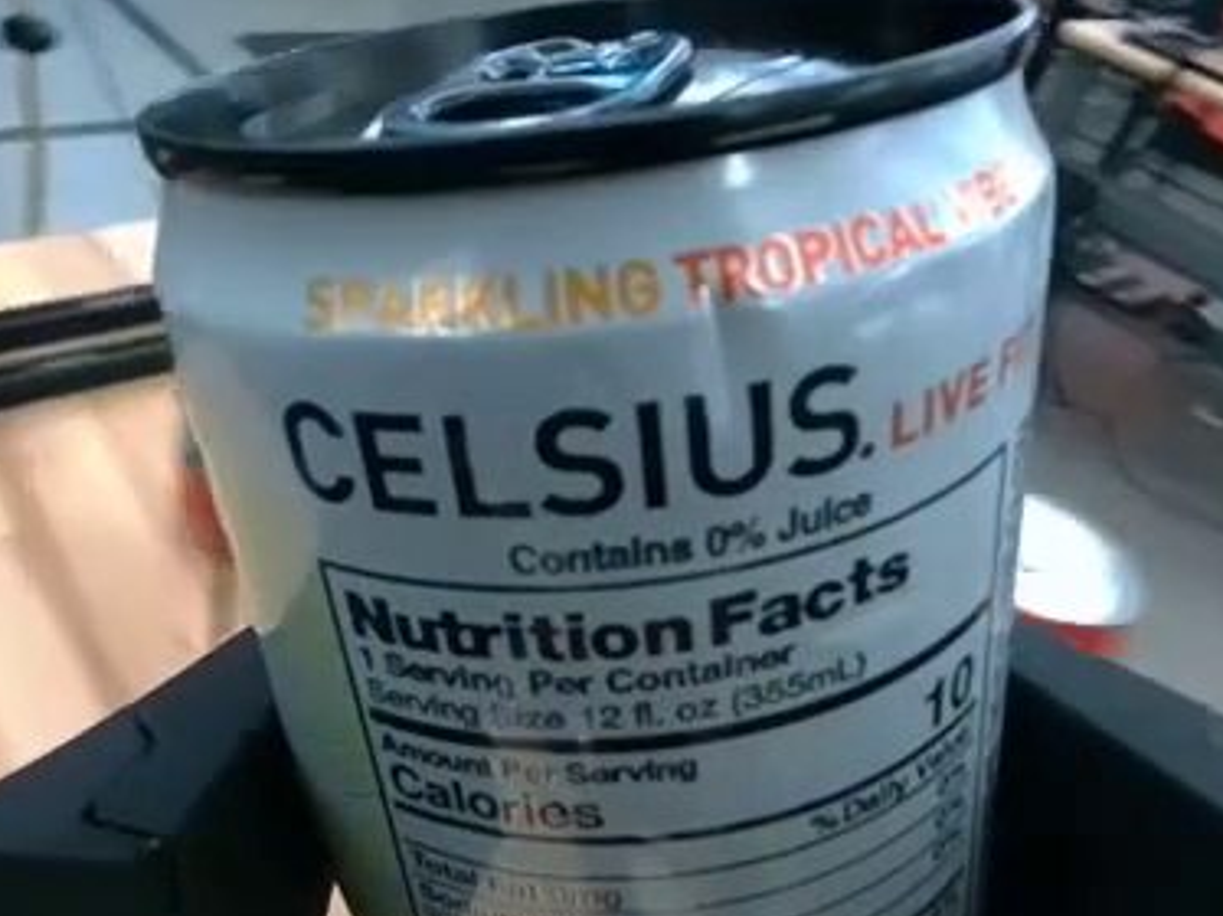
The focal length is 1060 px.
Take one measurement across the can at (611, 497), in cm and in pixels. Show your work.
True size ≈ 4.8 cm
Opposite edges: (220, 497), (1015, 497)
Size in pixels = 1015 − 220 = 795 px
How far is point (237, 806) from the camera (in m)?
0.07
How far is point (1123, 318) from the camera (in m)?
3.06
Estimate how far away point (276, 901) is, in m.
0.07
